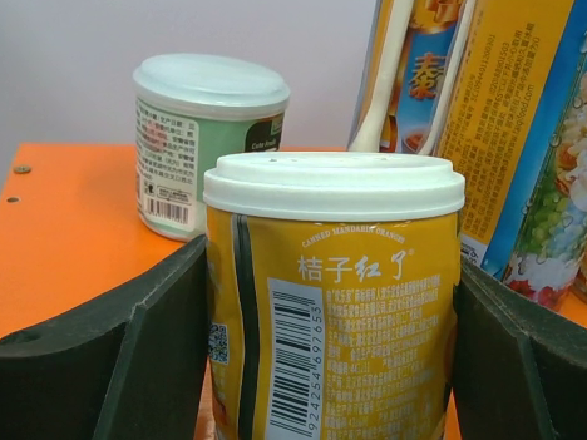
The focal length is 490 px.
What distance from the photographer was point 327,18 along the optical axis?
1.620ft

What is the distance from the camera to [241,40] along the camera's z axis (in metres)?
0.484

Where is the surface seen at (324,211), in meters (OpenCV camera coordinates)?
(0.006, -0.002, 0.094)

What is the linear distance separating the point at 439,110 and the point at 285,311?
11.7 cm

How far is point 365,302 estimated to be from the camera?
0.098 metres

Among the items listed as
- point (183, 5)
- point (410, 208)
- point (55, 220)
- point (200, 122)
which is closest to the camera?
point (410, 208)

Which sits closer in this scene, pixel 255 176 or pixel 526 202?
pixel 255 176

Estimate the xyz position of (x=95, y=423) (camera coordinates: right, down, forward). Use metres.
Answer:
(-0.028, 0.029, 0.072)

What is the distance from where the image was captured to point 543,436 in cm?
6.8

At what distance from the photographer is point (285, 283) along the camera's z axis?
9.9 centimetres

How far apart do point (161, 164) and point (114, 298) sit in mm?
119

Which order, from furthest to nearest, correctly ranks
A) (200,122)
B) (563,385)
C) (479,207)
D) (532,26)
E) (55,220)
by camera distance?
(55,220) > (200,122) > (479,207) > (532,26) > (563,385)

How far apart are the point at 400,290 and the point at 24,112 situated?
472 millimetres

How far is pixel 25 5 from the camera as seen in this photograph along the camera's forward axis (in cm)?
42.6

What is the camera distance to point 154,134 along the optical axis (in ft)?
0.680

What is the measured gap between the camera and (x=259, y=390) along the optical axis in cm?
10.9

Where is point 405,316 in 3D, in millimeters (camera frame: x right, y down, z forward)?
(23, 20, 101)

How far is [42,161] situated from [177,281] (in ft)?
0.689

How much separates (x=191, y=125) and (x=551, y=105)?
132 millimetres

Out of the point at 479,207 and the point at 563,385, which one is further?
the point at 479,207

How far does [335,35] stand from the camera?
1.656 feet

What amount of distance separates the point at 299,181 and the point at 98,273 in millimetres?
136

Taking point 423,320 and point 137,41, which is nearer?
point 423,320
